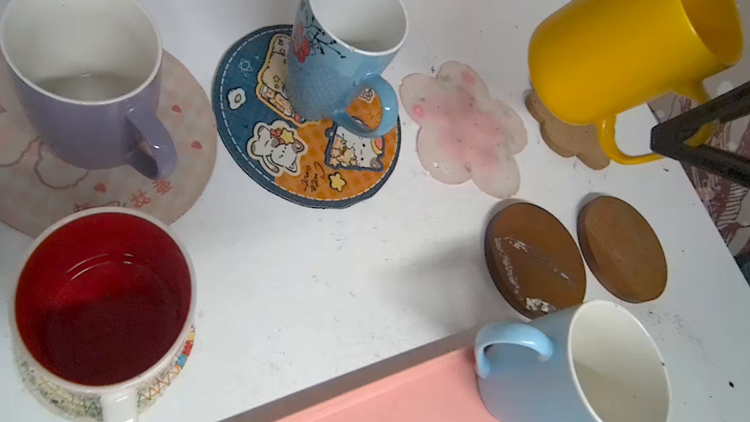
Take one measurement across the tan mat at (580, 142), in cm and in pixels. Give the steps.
Real size ≈ 10.9 cm
Endpoints: (530, 113), (609, 160)
Size in pixels = √((609 - 530)² + (160 - 113)²) = 92 px
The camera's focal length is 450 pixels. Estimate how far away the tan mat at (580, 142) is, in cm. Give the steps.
Distance = focal length · real size / size in pixels = 450 · 10.9 / 92 = 53.3 cm
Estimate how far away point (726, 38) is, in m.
0.281
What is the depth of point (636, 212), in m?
0.502
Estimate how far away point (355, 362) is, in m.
0.340
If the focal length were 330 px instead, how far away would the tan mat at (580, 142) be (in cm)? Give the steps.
Distance = focal length · real size / size in pixels = 330 · 10.9 / 92 = 39.1 cm
